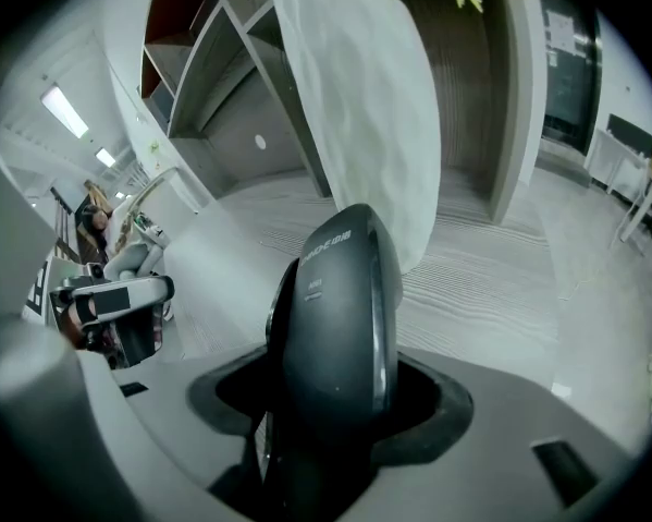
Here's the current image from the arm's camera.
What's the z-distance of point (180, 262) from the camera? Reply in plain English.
Point (180, 262) appears at a camera distance of 371 millimeters.
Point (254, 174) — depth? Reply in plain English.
Relative to the camera, point (254, 174) sits at a depth of 568 millimeters.
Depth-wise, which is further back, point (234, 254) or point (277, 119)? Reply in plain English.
Between point (234, 254) and point (277, 119), the more distant from the lens is point (277, 119).
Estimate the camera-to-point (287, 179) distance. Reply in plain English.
The range from the camera to point (287, 179) is 409 millimeters.
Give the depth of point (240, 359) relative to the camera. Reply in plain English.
Relative to the camera, point (240, 359) sits at a depth of 67 millimeters.
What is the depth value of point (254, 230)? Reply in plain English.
The range from the camera to point (254, 230) is 297 millimeters.
